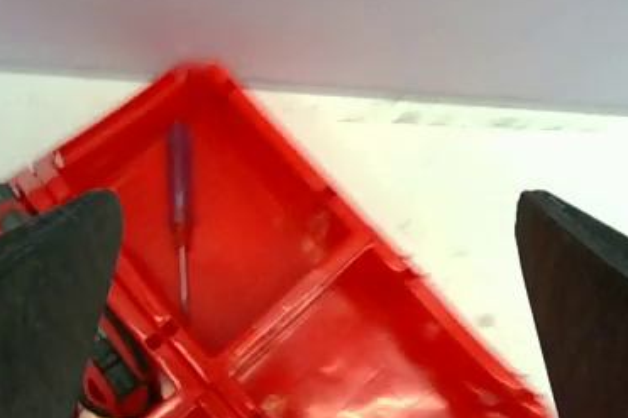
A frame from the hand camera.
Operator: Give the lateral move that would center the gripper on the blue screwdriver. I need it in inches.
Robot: left: 3.8
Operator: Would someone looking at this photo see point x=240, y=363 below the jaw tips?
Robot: yes
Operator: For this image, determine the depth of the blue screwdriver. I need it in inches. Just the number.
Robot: 16.8
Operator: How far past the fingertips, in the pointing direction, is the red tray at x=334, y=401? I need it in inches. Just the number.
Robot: 1.7
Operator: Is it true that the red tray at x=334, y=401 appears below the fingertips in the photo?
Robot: yes
